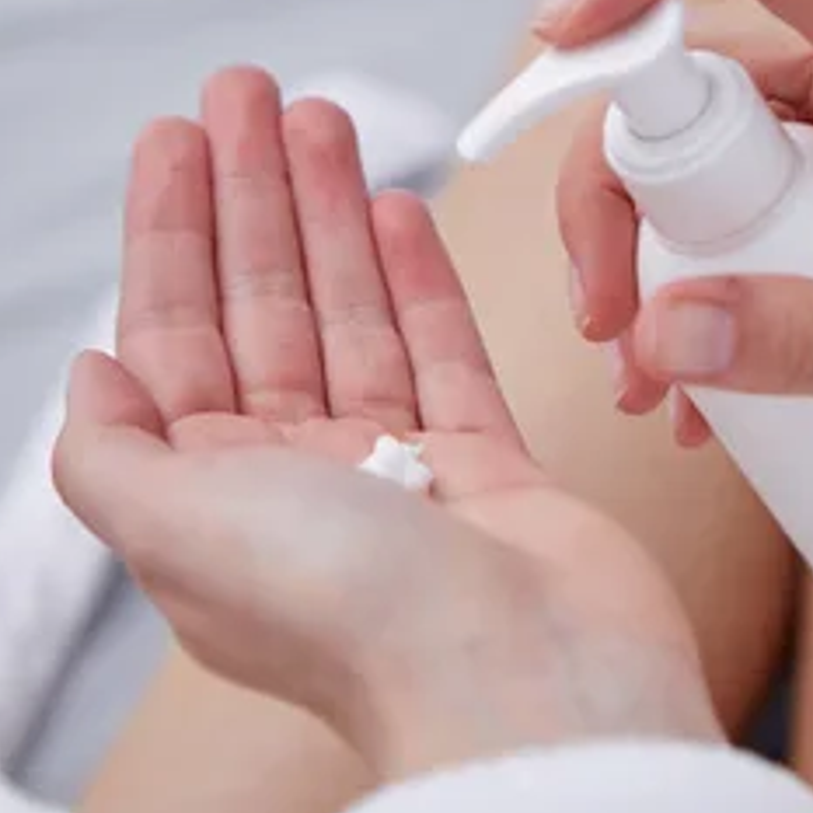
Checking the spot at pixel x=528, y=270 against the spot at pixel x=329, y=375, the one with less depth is the spot at pixel x=329, y=375.
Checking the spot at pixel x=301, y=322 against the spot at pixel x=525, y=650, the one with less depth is the spot at pixel x=525, y=650.
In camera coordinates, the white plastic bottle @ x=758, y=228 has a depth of 28 in.
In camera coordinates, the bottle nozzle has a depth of 27 in.
